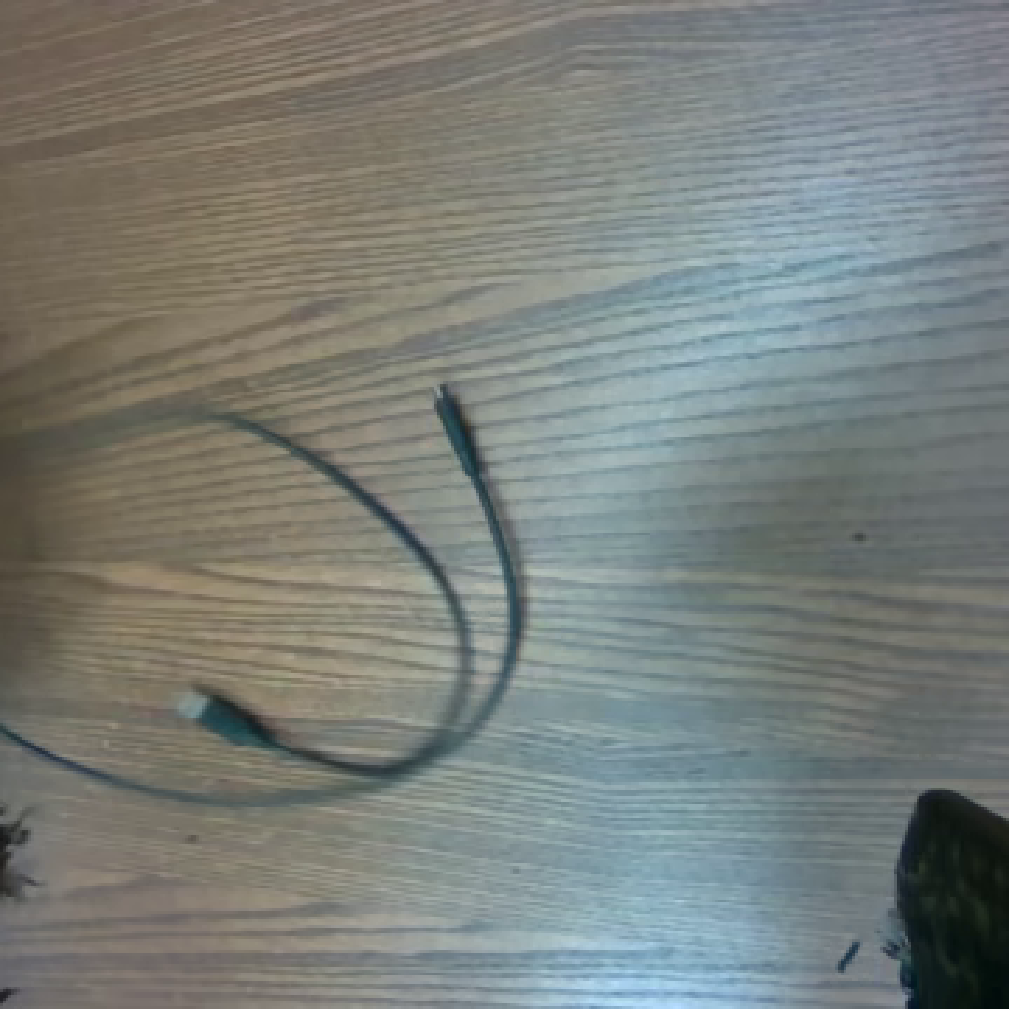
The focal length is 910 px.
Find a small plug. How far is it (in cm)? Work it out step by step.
Pixel: (225, 716)
Opposite edges: (184, 698), (282, 747)
Span in the image = √((282 - 184)² + (747 - 698)²) = 110 px
Physical span ≈ 5.6 cm
Distance = focal length × physical span / span in the image = 910 × 5.6 / 110 = 46.3 cm
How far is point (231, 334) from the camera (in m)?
0.422
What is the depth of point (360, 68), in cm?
39.1
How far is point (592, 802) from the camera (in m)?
0.388
